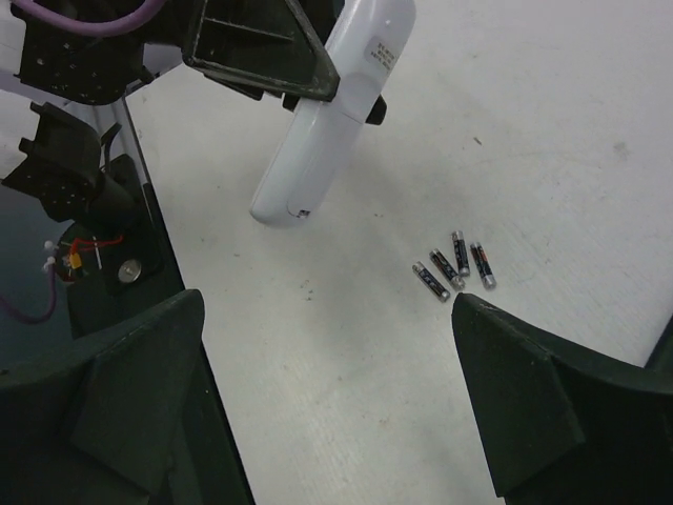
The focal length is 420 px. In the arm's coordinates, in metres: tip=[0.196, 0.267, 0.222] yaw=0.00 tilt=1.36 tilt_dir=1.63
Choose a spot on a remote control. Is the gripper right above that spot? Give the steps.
Remote control: at (328, 116)
Spot straight below the gripper: (400, 396)
Error right in the image ≈ -0.004 m
Error up in the image ≈ 0.105 m
Image right, in the arm's axes = (cos(yaw), sin(yaw)) = (cos(0.00), sin(0.00)) = (1.000, 0.000)
Image up, in the arm's axes = (-sin(yaw), cos(yaw)) = (0.000, 1.000)
Move = error right × image right + error up × image up = -0.004 × (1.000, 0.000) + 0.105 × (0.000, 1.000) = (-0.004, 0.105) m
Goal = tip + move = (0.196, 0.267) + (-0.004, 0.105) = (0.192, 0.372) m
Distance to move = √((-0.004)² + 0.105²) = 0.105 m
Lined up (within 0.02 m)? 0.105 ≥ 0.02, so no
